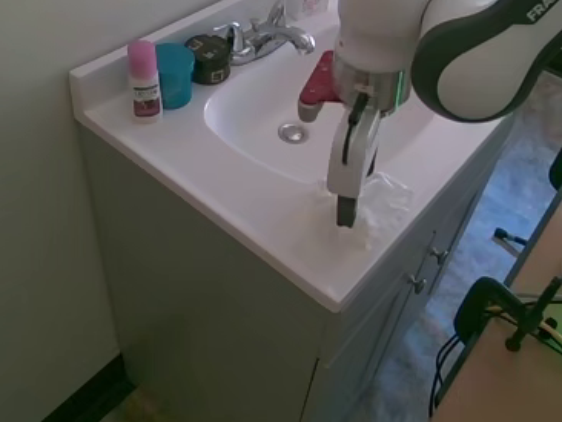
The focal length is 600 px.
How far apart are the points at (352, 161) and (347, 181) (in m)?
0.03
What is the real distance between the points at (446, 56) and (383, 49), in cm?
10.5
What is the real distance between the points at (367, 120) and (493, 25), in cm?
18.5
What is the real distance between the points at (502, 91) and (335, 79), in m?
0.20
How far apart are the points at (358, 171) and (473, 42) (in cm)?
19.0
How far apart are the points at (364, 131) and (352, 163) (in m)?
0.04
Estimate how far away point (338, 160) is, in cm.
60.8
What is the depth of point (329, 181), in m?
0.63
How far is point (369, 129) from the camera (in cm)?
60.7
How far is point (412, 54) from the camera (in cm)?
60.1
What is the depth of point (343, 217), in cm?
72.8
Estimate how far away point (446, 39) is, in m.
0.49
